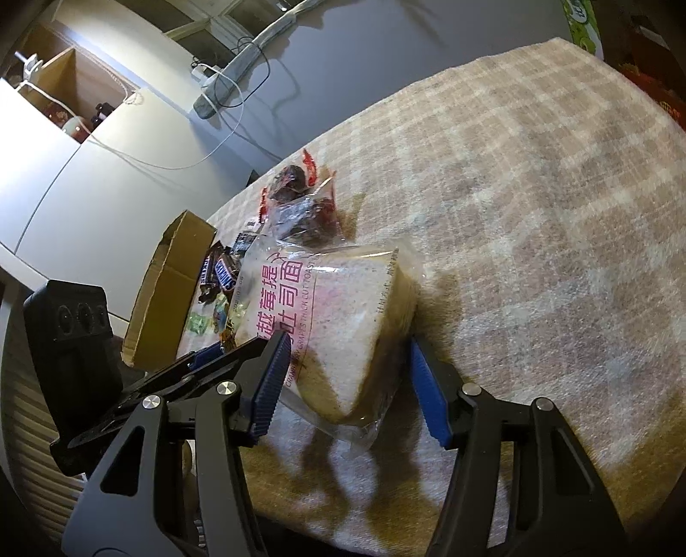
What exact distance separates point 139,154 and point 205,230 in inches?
16.22

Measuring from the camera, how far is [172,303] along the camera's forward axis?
0.31m

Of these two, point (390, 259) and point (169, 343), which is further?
point (169, 343)

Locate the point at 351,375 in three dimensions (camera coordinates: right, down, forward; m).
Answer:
(0.003, 0.042, 0.100)

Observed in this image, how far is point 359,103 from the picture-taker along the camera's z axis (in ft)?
2.05

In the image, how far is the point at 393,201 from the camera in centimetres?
18.6

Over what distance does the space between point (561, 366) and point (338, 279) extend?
10.8 cm

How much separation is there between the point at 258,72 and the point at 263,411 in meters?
0.77

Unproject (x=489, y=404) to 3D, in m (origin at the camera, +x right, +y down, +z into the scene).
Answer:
(0.045, 0.041, 0.065)

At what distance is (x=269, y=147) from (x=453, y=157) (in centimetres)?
75.4

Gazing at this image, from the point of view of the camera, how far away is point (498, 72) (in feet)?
0.57

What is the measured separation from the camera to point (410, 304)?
0.376 feet

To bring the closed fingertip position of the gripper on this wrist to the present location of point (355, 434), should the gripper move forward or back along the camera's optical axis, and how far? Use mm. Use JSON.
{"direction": "back", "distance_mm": 20}

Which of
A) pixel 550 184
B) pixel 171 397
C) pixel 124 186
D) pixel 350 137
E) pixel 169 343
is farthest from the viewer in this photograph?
pixel 124 186

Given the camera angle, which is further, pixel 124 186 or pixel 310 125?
pixel 310 125

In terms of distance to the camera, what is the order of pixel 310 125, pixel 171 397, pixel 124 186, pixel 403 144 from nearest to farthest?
pixel 171 397, pixel 403 144, pixel 124 186, pixel 310 125

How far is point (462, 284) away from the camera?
5.02 inches

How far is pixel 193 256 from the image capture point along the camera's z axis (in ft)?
1.17

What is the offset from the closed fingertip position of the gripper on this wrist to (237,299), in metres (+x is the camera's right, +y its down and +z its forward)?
(-0.069, -0.018, 0.028)

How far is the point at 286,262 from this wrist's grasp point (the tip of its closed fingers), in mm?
52

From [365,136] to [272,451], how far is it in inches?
11.53

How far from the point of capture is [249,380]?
0.08 metres

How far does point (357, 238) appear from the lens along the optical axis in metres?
0.19

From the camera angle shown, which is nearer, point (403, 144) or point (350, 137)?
point (403, 144)

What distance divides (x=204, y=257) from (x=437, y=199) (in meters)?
0.35

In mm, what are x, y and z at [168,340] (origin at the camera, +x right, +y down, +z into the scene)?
(-245, 97, 298)

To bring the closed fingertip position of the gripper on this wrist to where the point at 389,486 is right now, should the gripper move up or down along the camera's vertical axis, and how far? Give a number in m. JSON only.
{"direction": "down", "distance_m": 0.073}
